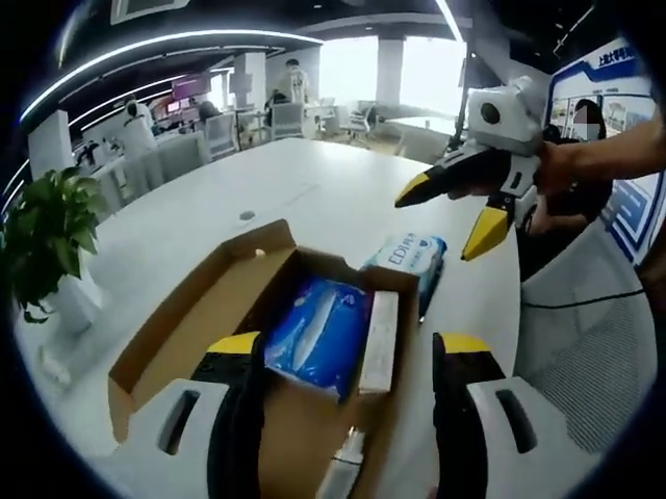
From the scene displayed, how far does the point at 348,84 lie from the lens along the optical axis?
4.117 metres

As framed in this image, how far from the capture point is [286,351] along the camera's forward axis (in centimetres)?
18.9

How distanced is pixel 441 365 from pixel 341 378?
0.453ft

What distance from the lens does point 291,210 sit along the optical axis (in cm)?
50.5

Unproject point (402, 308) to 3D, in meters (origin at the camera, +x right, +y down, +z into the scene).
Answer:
(0.067, 0.075, 0.234)

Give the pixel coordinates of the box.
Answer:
[198,342]

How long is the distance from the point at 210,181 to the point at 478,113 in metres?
0.798

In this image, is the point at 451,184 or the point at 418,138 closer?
the point at 451,184

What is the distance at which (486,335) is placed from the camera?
253mm

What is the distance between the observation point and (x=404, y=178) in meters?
0.696

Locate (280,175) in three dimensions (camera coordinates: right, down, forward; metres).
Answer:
(-0.204, -0.218, 0.684)

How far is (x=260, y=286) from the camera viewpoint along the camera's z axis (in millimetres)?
222

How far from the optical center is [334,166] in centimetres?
75.2

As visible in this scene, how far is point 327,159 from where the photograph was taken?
821 mm

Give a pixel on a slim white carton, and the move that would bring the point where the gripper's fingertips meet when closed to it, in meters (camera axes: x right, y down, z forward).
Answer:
[380, 338], offset (0.040, 0.045, 0.075)

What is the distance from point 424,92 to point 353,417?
16.187 ft

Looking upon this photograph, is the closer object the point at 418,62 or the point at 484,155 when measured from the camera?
the point at 484,155

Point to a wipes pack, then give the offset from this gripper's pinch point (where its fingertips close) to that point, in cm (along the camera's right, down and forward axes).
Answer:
(410, 255), offset (9.6, -3.1, 17.0)

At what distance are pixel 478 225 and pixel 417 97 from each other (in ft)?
15.693

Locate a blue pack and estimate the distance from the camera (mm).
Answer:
[318, 334], 204 mm

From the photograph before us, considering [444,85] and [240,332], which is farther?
[444,85]

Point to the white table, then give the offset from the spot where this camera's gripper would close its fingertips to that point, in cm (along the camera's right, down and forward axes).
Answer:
[259,198], offset (-22.0, -16.7, 43.3)
